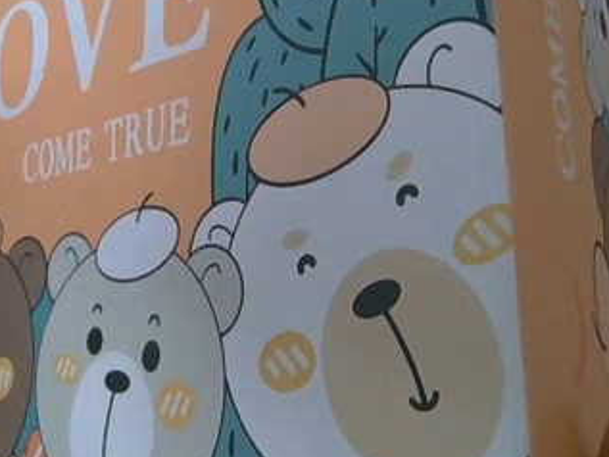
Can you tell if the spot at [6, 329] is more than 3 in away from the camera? yes
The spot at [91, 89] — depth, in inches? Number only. 5.2
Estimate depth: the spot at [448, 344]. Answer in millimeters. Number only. 86
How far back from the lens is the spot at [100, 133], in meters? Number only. 0.128
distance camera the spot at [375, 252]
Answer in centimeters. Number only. 9.3
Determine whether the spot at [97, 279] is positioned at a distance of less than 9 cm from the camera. no
